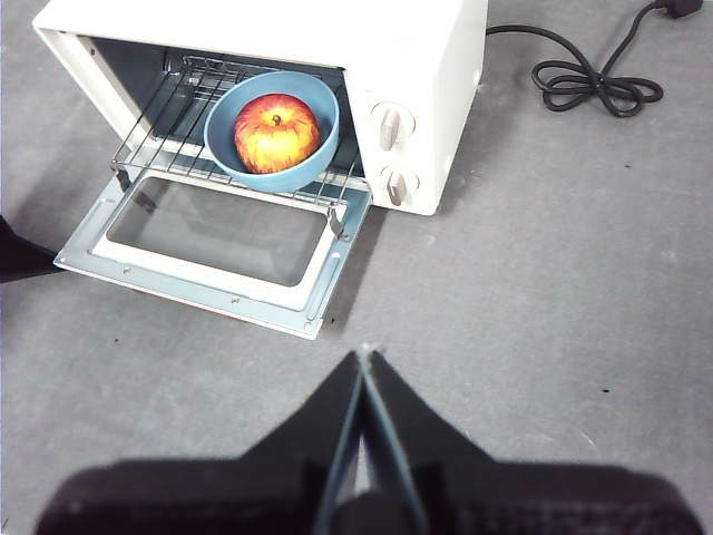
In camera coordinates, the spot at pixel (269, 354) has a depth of 48 cm.
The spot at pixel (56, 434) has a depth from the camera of 47 cm.
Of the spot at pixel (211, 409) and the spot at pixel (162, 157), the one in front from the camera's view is the spot at pixel (211, 409).
